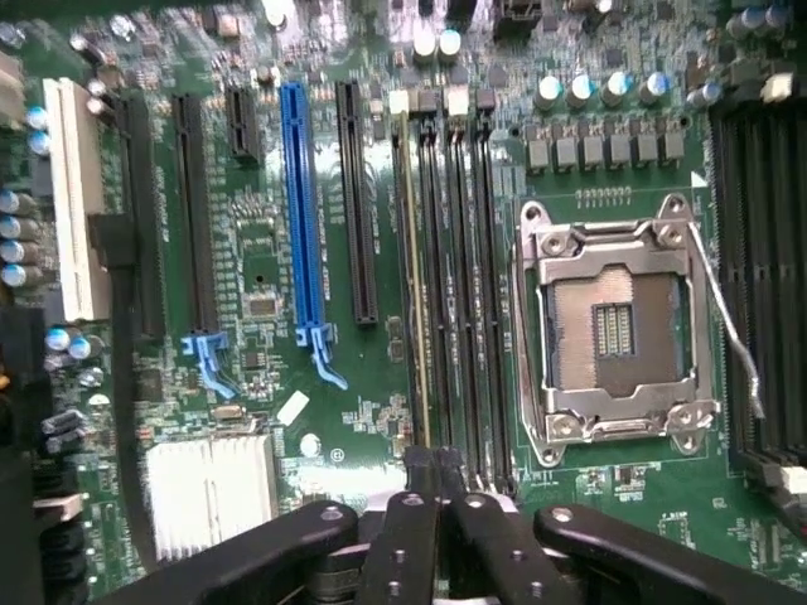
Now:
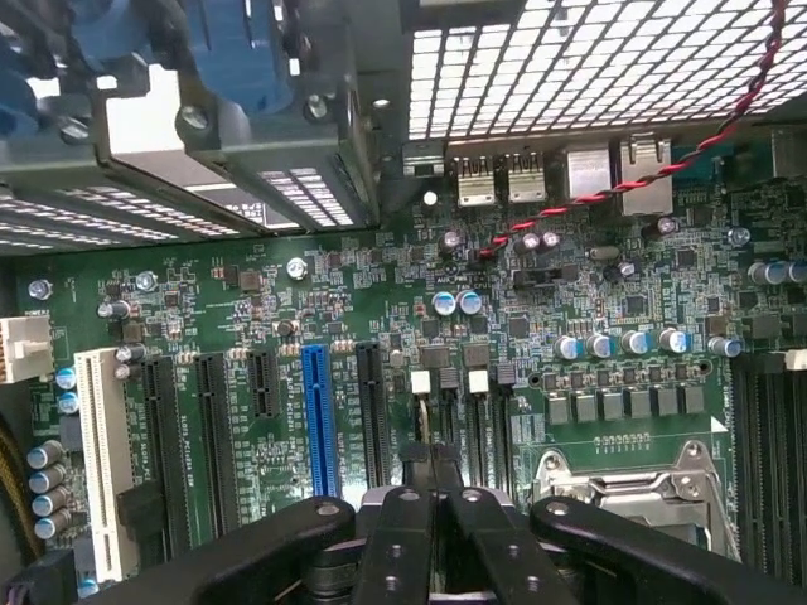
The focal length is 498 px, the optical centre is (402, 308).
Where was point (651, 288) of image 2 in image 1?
[629, 41]
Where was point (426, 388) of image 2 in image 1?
[405, 109]
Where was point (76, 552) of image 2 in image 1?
[45, 308]
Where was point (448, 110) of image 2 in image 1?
out of view
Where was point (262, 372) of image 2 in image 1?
[240, 109]
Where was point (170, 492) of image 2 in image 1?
[144, 239]
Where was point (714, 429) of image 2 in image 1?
[694, 184]
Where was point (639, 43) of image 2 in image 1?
out of view
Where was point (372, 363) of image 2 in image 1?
[351, 100]
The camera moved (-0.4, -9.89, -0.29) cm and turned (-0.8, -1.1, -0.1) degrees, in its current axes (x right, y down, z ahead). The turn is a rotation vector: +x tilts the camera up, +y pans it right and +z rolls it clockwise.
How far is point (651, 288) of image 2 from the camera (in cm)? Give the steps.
Match in image 1: (629, 41)
Lens distortion: small
Without the rotation = (629, 41) rotated by (0.8, 1.1, 0.1) degrees = (643, 30)
Shift in y = 30 - 288 = -258 px
Pixels from centre = 30 - 308 = -278 px
Depth = (focal length * move down - pixels from centre * move ahead) / shift = (498 * (-9.89) - (-278) * (-0.29)) / (-258) = (-4925.22 - 80.62) / (-258) = -5005.84 / (-258) = 19.4 cm
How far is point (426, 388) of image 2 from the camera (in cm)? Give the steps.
Match in image 1: (405, 109)
Lens distortion: small
Without the rotation = (405, 109) rotated by (0.8, 1.1, 0.1) degrees = (415, 101)
Shift in y = 101 - 388 = -287 px
Pixels from centre = 101 - 308 = -207 px
Depth = (focal length * move down - pixels from centre * move ahead) / shift = (498 * (-9.89) - (-207) * (-0.29)) / (-287) = (-4925.22 - 60.03) / (-287) = -4985.25 / (-287) = 17.4 cm
